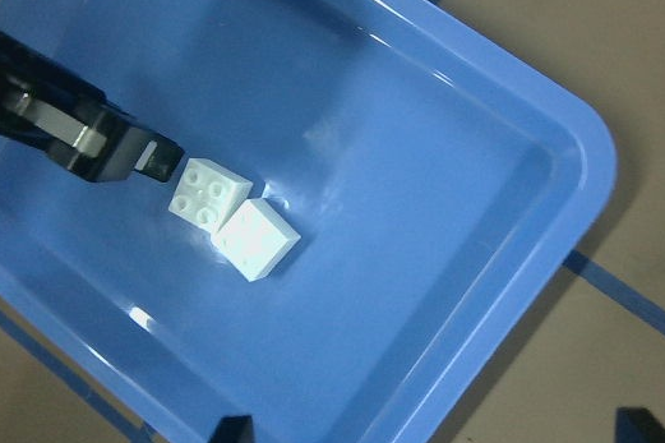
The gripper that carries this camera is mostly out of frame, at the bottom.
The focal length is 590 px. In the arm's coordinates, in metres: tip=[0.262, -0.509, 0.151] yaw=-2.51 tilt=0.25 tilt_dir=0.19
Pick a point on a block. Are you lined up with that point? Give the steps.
Block: at (254, 239)
Going straight down, the gripper lands at: (473, 337)
Offset right in the image ~ -0.114 m
Offset up in the image ~ 0.046 m
Image right, in the arm's axes = (cos(yaw), sin(yaw)) = (cos(-2.51), sin(-2.51)) = (-0.807, -0.590)
Image up, in the arm's axes = (-sin(yaw), cos(yaw)) = (0.590, -0.807)
Move = offset right * image right + offset up * image up = -0.114 * (-0.807, -0.590) + 0.046 * (0.590, -0.807) = (0.119, 0.030) m
New position = tip + move = (0.262, -0.509) + (0.119, 0.030) = (0.381, -0.479) m
Distance to move = sqrt(0.119**2 + 0.030**2) = 0.123 m
Lined up (within 0.02 m)? 0.123 >= 0.02, so no
